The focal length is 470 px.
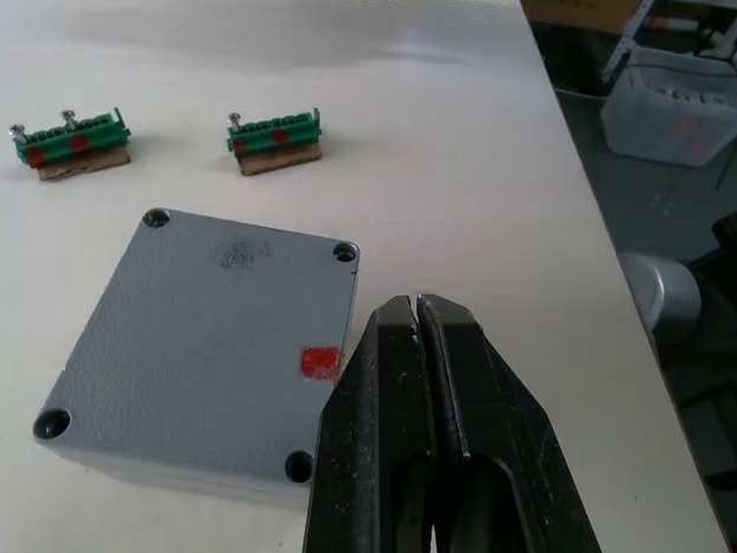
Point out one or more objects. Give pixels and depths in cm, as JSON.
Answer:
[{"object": "green connectors", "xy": [275, 133], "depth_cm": 23.7}, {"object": "box", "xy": [204, 360], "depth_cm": 12.8}]

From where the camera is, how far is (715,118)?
1.15m

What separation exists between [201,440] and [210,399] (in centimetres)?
1.1

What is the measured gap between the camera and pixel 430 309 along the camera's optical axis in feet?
0.27

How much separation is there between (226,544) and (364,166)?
0.597 feet

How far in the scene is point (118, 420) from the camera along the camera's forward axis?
11.7cm

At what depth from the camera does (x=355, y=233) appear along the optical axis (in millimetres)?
227

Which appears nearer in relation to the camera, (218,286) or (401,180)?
(218,286)

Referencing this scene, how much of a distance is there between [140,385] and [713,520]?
8.05 inches

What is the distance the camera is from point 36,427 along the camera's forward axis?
0.375ft

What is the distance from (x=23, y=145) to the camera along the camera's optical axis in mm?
216

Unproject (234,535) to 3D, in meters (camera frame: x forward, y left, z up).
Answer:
(0.154, 0.044, -0.086)

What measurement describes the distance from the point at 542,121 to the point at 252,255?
0.22 m

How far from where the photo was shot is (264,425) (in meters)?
0.12

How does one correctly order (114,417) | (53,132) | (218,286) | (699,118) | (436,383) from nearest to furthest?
1. (436,383)
2. (114,417)
3. (218,286)
4. (53,132)
5. (699,118)

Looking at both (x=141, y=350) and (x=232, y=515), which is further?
(x=232, y=515)

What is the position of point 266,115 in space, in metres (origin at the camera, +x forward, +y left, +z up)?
(0.265, 0.058, 0.091)

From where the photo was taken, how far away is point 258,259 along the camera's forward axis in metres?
0.15
